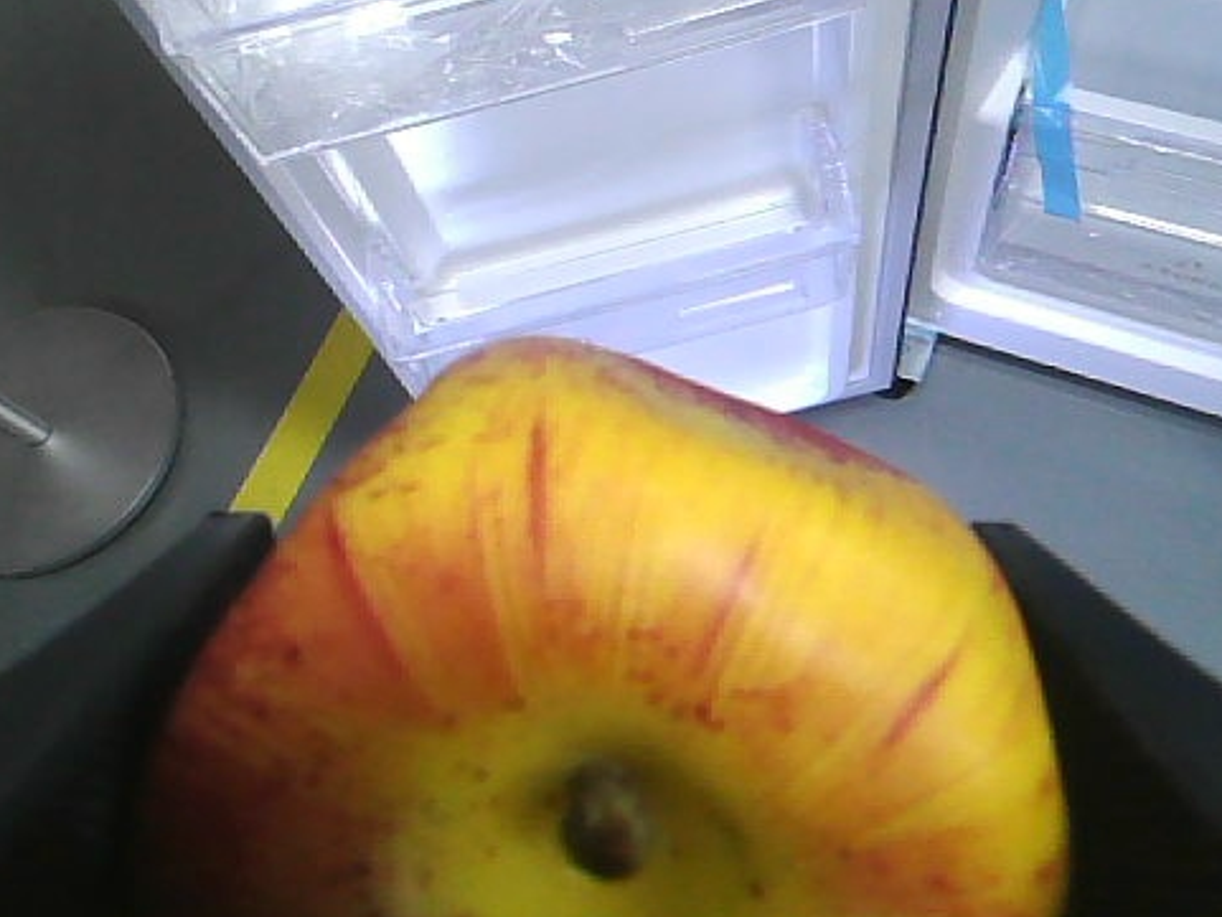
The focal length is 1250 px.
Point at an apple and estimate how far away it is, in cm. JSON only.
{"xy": [611, 615], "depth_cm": 8.5}
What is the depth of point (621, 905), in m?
0.089
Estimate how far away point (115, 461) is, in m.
1.182
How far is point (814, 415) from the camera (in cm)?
112.8
